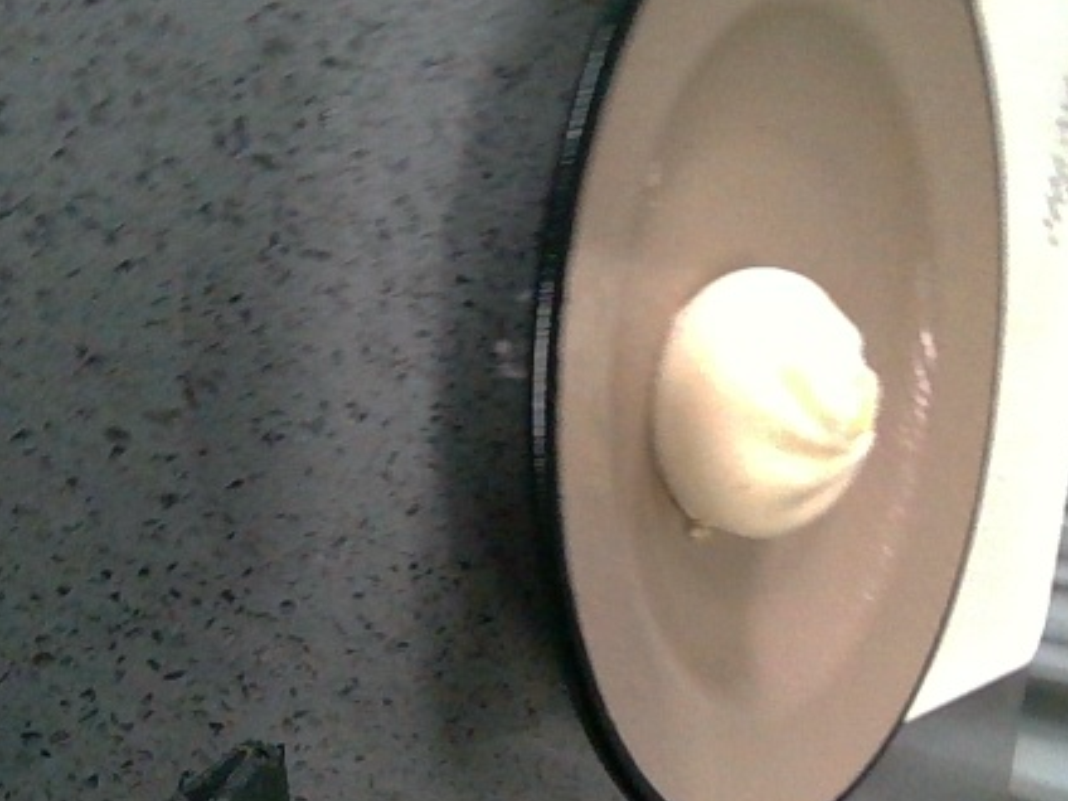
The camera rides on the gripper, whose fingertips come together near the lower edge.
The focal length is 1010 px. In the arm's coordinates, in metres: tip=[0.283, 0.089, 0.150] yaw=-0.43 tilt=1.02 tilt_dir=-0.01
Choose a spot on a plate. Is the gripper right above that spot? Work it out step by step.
Plate: pixel (782, 109)
Where the gripper would land: (130, 633)
Gap right in the image: about 0.149 m
Gap up in the image: about 0.104 m
Image right, in the arm's axes = (cos(yaw), sin(yaw)) = (cos(-0.43), sin(-0.43)) = (0.909, -0.417)
Image up, in the arm's axes = (-sin(yaw), cos(yaw)) = (0.417, 0.909)
Move = gap right * image right + gap up * image up = 0.149 * (0.909, -0.417) + 0.104 * (0.417, 0.909) = (0.179, 0.032) m
Goal = tip + move = (0.283, 0.089) + (0.179, 0.032) = (0.462, 0.121) m
Length of the move = sqrt(0.179^2 + 0.032^2) = 0.182 m
Lined up (within 0.02 m)? 0.182 >= 0.02, so no
